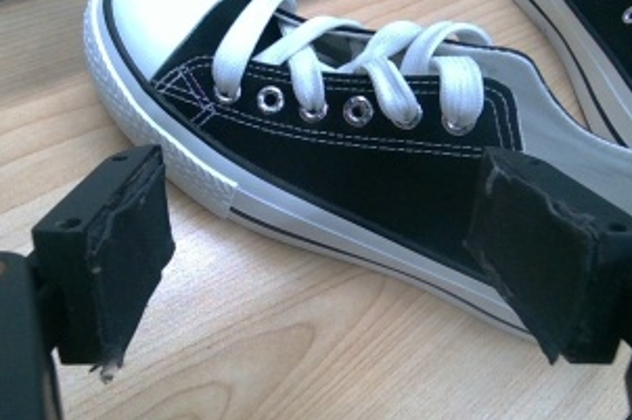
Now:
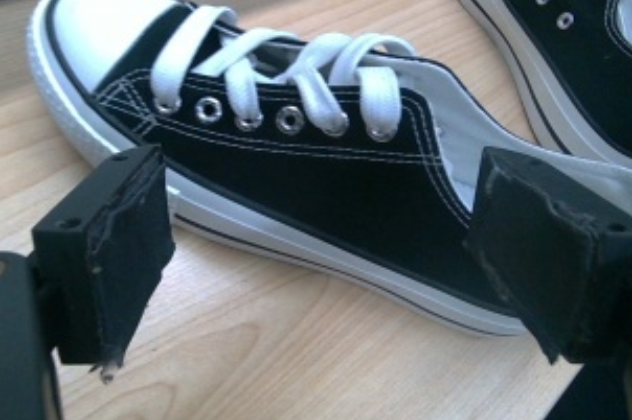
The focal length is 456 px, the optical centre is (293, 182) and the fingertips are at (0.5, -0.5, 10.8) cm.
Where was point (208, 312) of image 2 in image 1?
[263, 310]
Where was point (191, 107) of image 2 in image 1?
[252, 97]
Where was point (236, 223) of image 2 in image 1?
[294, 217]
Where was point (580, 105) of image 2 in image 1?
out of view
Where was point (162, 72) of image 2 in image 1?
[224, 59]
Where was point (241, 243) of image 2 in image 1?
[297, 239]
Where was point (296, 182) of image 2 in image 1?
[361, 177]
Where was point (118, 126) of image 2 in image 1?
[176, 115]
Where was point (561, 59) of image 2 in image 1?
[626, 55]
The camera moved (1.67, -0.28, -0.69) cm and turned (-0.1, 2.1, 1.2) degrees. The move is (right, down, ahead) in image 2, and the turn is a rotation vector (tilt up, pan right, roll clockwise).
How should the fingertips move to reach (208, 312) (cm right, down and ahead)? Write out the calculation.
Match in image 1: (263, 310)
Lens distortion: small
Without the rotation = (263, 310) rotated by (0.1, -2.1, -1.2) degrees = (249, 310)
Parallax in x = 249 − 208 = 41 px
Pixels from centre = 249 − 293 = -44 px
Depth = (focal length × move right − pixels from centre × move ahead) ÷ parallax = (456 × 1.67 − (-44) × (-0.69)) ÷ 41 = (761.52 − 30.36) ÷ 41 = 731.16 ÷ 41 = 17.8 cm
Right of the camera = (x − centre x) × depth ÷ focal length = (208 − 293) × 17.8 ÷ 456 = -3.3 cm
Down from the camera = (y − centre y) × depth ÷ focal length = (312 − 182) × 17.8 ÷ 456 = 5.1 cm
Offset = (right, down, depth) − fingertips = (-3.3, 5.1, 17.8) − (0.5, -0.5, 10.8) = (-3.8, 5.6, 7.0) cm
Between the fingers? no
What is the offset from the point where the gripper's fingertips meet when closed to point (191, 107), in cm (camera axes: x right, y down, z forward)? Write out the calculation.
Match in image 1: (252, 97)
Lens distortion: small
Without the rotation = (252, 97) rotated by (0.1, -2.1, -1.2) degrees = (233, 97)
Parallax in x = 233 − 191 = 42 px
Pixels from centre = 233 − 293 = -60 px
Depth = (focal length × move right − pixels from centre × move ahead) ÷ parallax = (456 × 1.67 − (-60) × (-0.69)) ÷ 42 = (761.52 − 41.4) ÷ 42 = 720.12 ÷ 42 = 17.1 cm
Right of the camera = (x − centre x) × depth ÷ focal length = (191 − 293) × 17.1 ÷ 456 = -3.8 cm
Down from the camera = (y − centre y) × depth ÷ focal length = (107 − 182) × 17.1 ÷ 456 = -2.8 cm
Offset = (right, down, depth) − fingertips = (-3.8, -2.8, 17.1) − (0.5, -0.5, 10.8) = (-4.3, -2.3, 6.3) cm
Between the fingers? no
